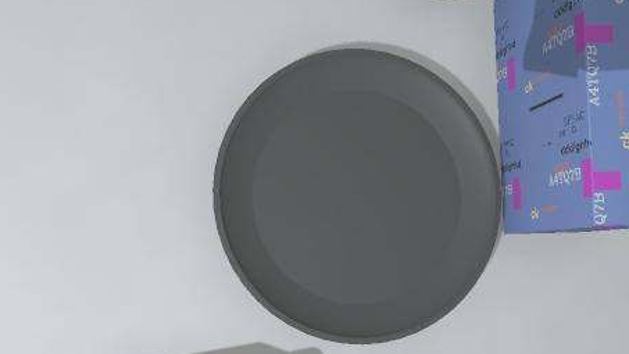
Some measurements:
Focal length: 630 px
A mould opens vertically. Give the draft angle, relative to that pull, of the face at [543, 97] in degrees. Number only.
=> 0
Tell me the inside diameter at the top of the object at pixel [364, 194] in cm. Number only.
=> 20
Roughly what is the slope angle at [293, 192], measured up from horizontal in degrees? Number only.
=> 0
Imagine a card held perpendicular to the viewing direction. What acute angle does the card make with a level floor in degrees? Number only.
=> 12
